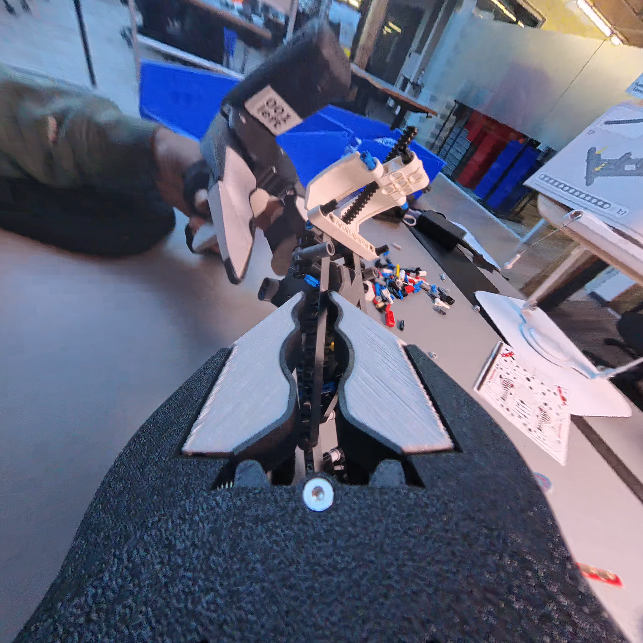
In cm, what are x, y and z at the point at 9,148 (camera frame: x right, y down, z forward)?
(-24.4, -13.5, 21.1)

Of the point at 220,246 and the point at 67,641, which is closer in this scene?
the point at 67,641

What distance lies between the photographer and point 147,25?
7.025 ft

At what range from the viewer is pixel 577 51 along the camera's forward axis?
3027mm

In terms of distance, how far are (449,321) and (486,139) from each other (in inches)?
204.55

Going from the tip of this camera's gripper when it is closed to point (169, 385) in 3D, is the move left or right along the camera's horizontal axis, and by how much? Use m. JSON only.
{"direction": "left", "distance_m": 0.113}

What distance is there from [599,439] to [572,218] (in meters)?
0.27

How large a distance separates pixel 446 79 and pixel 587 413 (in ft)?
19.61

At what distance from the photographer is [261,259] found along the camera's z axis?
33.8cm

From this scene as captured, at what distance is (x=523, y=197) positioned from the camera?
4063mm

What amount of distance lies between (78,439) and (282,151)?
26.8 cm

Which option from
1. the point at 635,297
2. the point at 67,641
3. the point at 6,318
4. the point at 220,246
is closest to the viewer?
the point at 67,641

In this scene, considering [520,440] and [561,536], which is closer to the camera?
[561,536]

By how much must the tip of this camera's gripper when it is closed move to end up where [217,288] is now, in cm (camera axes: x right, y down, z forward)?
(-10.8, -2.0, 12.8)

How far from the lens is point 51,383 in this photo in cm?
17.7

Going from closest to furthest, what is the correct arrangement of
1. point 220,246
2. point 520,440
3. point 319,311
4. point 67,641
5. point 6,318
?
1. point 67,641
2. point 319,311
3. point 220,246
4. point 6,318
5. point 520,440

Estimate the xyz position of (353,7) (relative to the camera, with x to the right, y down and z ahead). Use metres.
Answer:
(0.493, -4.834, 4.158)

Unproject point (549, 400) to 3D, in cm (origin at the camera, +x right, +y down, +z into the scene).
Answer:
(28.1, 9.7, 33.3)

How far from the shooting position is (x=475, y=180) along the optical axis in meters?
4.48

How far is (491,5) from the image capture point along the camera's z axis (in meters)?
3.92

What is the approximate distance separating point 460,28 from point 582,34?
170.3cm

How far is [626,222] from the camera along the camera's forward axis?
304 mm

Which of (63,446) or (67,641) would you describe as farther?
(63,446)

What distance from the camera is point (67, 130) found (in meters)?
0.21

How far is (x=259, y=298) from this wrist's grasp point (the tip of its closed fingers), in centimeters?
4.4

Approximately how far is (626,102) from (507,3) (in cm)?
587.1

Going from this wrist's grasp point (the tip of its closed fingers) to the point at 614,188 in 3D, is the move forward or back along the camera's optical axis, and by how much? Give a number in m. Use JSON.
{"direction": "forward", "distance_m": 0.170}
